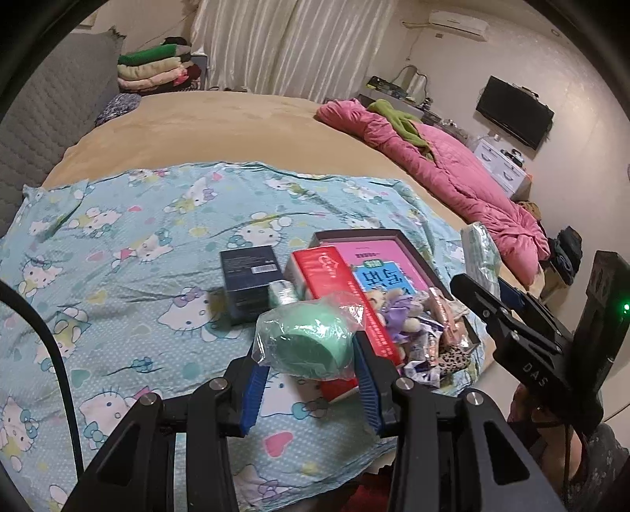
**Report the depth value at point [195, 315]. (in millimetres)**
Around 293 millimetres.

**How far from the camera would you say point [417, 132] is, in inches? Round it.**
Around 41 inches.

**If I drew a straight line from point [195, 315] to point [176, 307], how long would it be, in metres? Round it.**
Around 0.03 metres.

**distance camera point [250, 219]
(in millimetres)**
Around 448 millimetres.

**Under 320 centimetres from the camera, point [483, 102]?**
Yes.

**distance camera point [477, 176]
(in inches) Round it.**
Around 34 inches.

